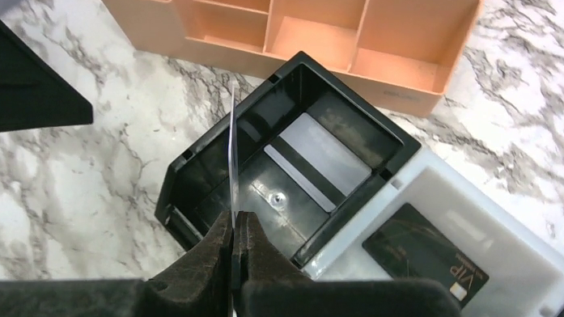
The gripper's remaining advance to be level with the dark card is 58 mm.
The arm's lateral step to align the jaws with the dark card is 135 mm to the right.
